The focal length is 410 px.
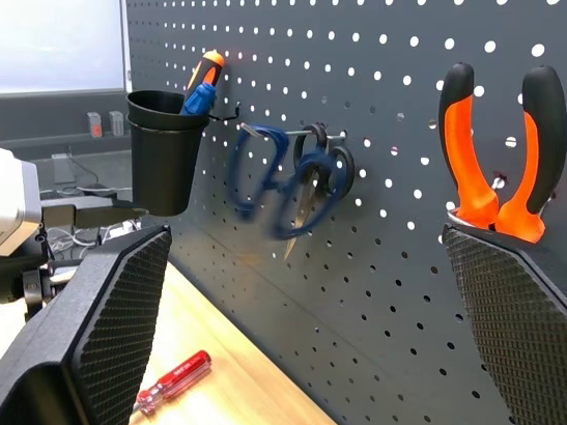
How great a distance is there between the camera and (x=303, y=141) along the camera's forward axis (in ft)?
1.076

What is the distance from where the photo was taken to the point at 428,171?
0.266 metres

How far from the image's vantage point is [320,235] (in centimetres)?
36.6

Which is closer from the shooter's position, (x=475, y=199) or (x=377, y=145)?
(x=475, y=199)

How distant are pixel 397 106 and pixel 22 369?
0.260 m

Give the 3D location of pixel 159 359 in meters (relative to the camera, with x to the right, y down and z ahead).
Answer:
(-0.138, 0.163, 0.450)

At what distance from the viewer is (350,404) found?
1.292 feet

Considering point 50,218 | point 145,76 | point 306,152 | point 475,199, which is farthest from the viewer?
point 145,76

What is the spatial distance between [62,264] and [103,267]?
21.7 centimetres

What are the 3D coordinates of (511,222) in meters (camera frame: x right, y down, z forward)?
(0.114, 0.005, 0.206)

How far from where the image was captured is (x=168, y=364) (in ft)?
1.456

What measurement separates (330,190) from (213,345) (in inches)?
9.93

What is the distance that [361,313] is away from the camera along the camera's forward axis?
14.26 inches

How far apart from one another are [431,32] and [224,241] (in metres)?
0.357

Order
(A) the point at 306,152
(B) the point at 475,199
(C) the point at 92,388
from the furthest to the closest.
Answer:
(A) the point at 306,152 → (B) the point at 475,199 → (C) the point at 92,388

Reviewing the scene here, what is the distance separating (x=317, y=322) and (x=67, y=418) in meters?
0.372

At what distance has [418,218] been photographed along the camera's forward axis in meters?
0.282

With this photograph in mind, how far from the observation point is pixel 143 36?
22.08 inches

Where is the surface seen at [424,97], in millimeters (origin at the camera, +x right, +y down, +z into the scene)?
(88, -72, 254)

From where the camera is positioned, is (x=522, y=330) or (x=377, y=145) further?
(x=377, y=145)

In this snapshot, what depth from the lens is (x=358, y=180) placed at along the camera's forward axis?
30.7 cm

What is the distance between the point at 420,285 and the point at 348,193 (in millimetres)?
85

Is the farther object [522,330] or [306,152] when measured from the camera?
[306,152]
